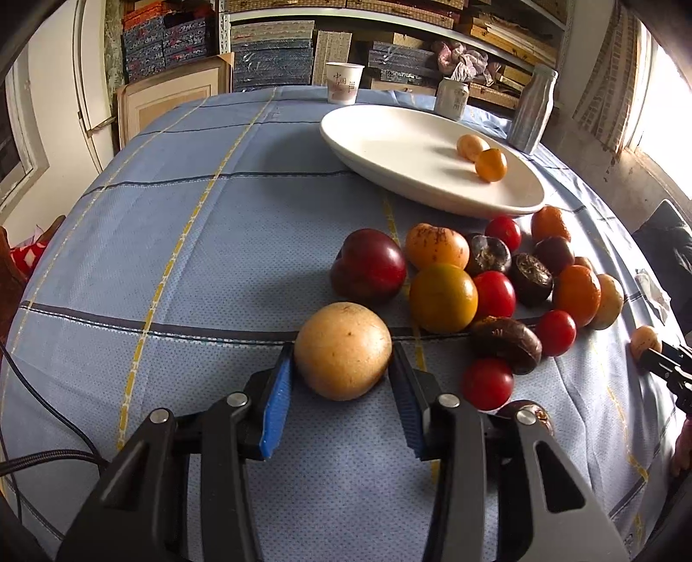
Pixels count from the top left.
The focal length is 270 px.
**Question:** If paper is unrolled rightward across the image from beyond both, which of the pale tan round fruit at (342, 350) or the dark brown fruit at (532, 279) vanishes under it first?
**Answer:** the pale tan round fruit

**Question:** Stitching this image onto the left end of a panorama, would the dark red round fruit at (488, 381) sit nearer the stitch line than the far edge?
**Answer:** yes

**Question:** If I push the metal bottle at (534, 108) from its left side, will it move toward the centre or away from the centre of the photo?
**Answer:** away from the centre

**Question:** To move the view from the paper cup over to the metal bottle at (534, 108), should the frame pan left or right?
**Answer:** right

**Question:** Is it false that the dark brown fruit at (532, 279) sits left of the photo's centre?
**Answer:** yes

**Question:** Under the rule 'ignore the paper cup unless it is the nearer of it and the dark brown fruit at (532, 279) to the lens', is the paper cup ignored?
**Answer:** yes

